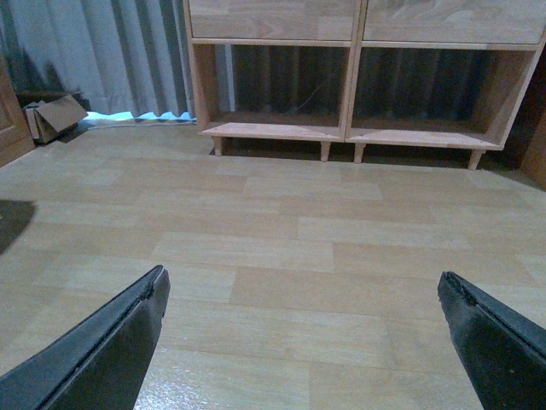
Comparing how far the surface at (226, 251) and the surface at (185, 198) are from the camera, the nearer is the surface at (226, 251).
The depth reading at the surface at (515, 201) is 116.7 centimeters.
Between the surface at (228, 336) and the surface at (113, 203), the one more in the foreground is the surface at (228, 336).
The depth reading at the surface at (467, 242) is 96.1 centimeters.
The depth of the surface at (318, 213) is 107.4 centimeters.
